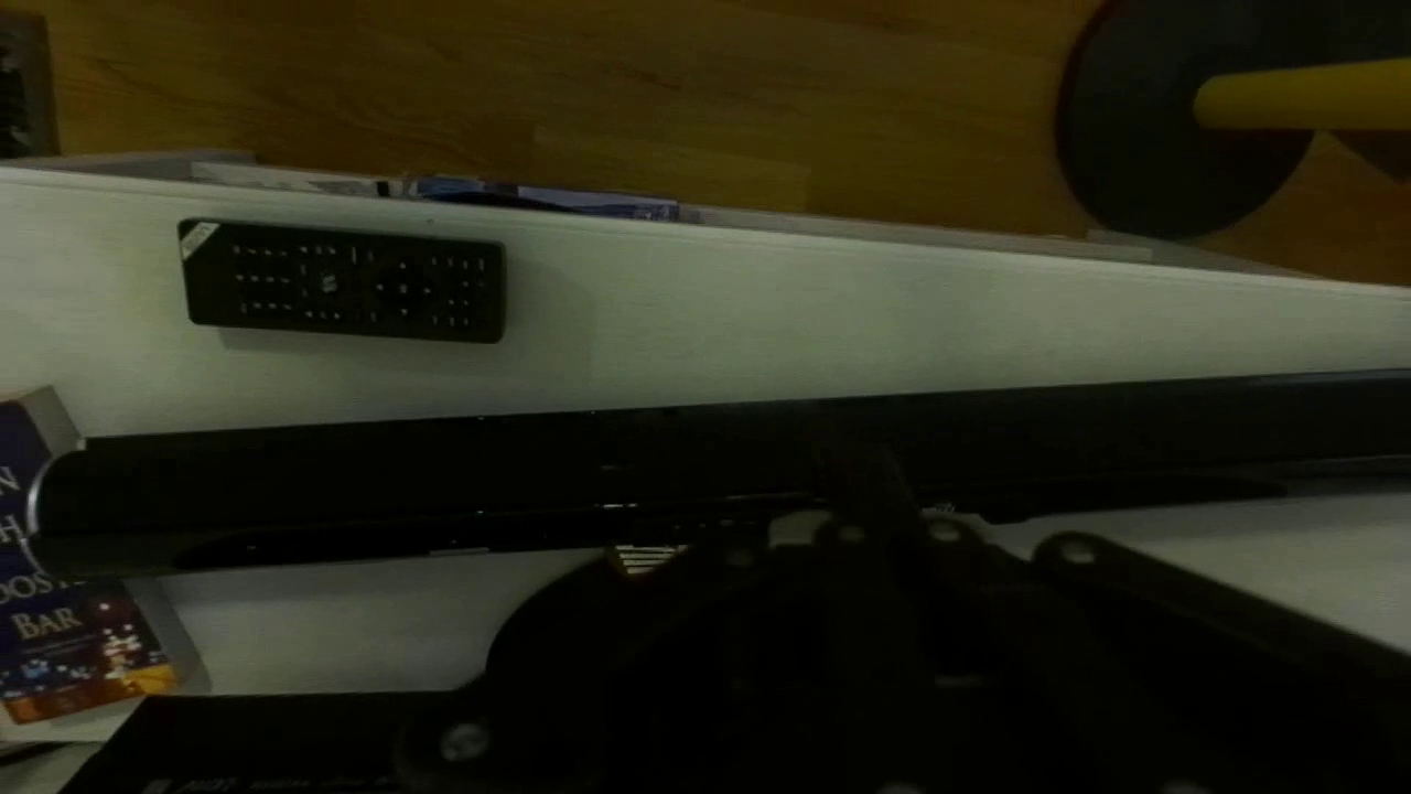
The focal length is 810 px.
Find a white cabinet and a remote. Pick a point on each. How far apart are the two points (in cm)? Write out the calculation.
White cabinet: pixel (882, 308), depth ≈ 47.3 cm
Remote: pixel (343, 282), depth ≈ 43.7 cm
Offset across the image ≈ 29.9 cm
Depth offset = 47.3 - 43.7 = 3.6 cm
Distance = sqrt(offset across the image^2 + depth offset^2) = sqrt(29.9^2 + 3.6^2) = 30.1 cm
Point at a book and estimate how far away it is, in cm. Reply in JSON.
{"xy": [67, 650], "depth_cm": 48.3}
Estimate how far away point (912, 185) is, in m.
1.106
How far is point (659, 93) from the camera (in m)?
1.035
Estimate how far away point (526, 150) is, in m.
1.046
